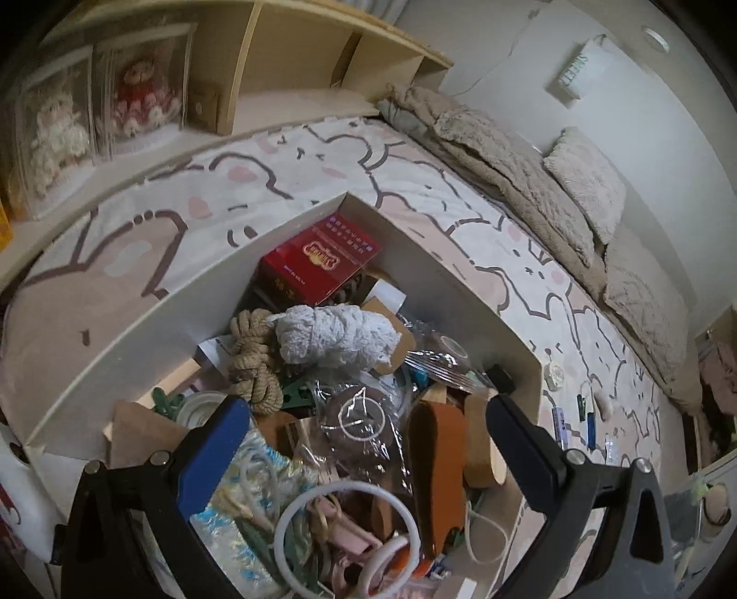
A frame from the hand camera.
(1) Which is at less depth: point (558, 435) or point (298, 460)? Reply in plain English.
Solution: Of point (558, 435) and point (298, 460), the one in front from the camera's view is point (298, 460).
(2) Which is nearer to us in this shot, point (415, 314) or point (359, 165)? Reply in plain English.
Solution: Out of point (415, 314) and point (359, 165), closest to the camera is point (415, 314).
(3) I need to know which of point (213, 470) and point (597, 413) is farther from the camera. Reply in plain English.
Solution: Seen from the camera, of point (213, 470) and point (597, 413) the further one is point (597, 413).
